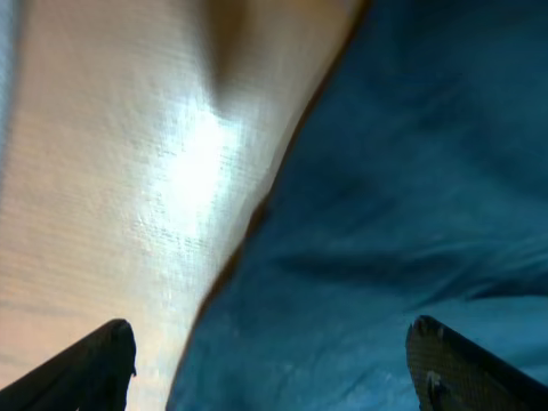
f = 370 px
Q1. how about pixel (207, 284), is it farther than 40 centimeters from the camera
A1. No

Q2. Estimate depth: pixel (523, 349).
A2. 21.7 centimeters

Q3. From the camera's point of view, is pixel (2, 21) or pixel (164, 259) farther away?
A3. Pixel (164, 259)

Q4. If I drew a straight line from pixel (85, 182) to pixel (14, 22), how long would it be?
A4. 6.4 centimeters

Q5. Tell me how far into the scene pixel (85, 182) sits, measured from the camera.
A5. 16.0 centimeters

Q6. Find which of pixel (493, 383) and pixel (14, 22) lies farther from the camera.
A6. Pixel (14, 22)

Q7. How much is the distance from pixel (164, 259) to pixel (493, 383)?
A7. 15.3 centimeters

